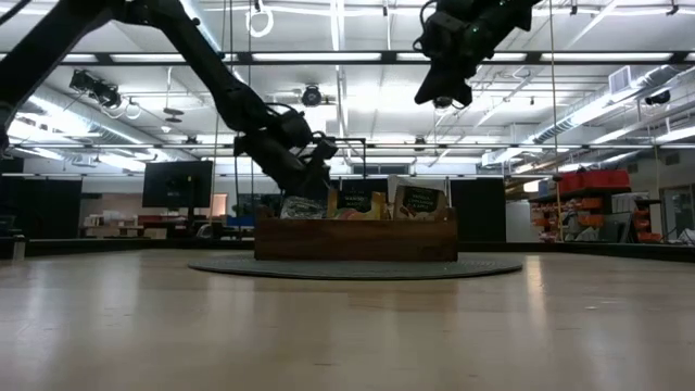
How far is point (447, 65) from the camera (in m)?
0.55
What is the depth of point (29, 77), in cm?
42.1
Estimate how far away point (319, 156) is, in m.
0.59
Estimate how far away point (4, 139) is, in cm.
40.2
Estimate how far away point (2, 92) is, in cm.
40.4
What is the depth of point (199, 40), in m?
0.56
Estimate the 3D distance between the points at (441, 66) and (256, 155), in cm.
34.4
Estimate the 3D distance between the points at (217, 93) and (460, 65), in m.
0.40
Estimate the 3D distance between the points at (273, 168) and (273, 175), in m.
0.01
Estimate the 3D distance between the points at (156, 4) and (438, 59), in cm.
42.7
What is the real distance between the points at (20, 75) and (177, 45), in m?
0.21
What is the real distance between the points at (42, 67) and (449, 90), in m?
0.55
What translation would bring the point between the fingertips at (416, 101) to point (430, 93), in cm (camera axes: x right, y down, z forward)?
2.0, -0.9, -1.2
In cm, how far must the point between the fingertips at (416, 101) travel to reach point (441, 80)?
4.9
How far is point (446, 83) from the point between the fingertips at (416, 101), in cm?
5.4
